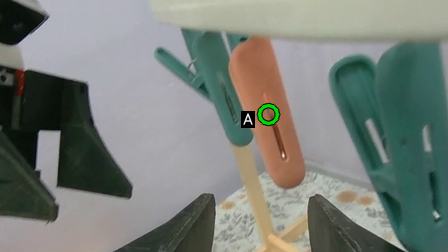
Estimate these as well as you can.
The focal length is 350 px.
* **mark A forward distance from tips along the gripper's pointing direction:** 30 millimeters
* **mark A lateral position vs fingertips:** Right 3 millimeters
